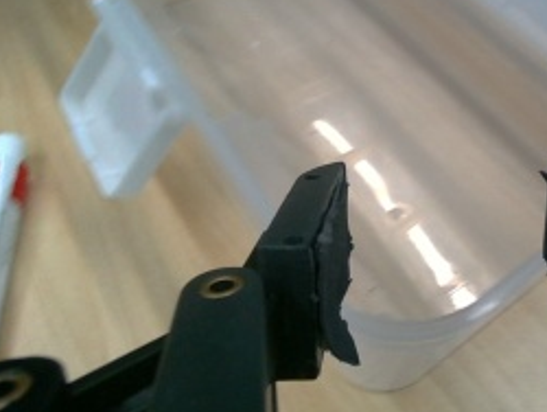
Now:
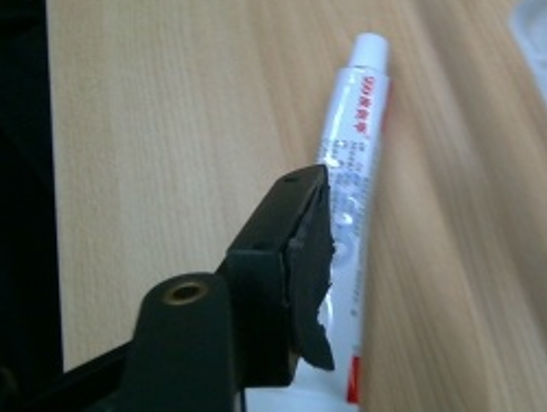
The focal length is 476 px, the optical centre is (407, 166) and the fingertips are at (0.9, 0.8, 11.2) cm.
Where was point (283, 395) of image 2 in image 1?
out of view
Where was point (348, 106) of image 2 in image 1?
out of view
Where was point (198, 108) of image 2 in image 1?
out of view
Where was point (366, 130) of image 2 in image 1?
out of view
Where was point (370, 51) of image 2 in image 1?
[3, 144]
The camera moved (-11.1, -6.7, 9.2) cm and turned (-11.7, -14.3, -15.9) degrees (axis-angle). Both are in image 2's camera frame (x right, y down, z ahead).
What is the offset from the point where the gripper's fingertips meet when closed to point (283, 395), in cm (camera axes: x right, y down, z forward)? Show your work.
Match in image 1: out of view, so can't triangulate
Depth by eye ≈ 13.9 cm
Right of the camera = (x − centre x) × depth / focal length = (283 − 407) × 13.9 / 476 = -3.6 cm
Down from the camera = (y − centre y) × depth / focal length = (395 − 166) × 13.9 / 476 = 6.7 cm
From the fingertips = (right, down, depth) − fingertips = (-3.6, 6.7, 13.9) − (0.9, 0.8, 11.2) = (-4.5, 5.9, 2.7) cm
Would the fingertips close on that exact spot? no
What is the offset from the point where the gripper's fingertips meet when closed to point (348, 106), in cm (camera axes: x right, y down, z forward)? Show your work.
Match in image 1: out of view, so can't triangulate
Depth by eye ≈ 16.5 cm
Right of the camera = (x − centre x) × depth / focal length = (348 − 407) × 16.5 / 476 = -2.0 cm
Down from the camera = (y − centre y) × depth / focal length = (106 − 166) × 16.5 / 476 = -2.1 cm
From the fingertips = (right, down, depth) − fingertips = (-2.0, -2.1, 16.5) − (0.9, 0.8, 11.2) = (-2.9, -2.9, 5.3) cm
Would the fingertips close on that exact spot? no
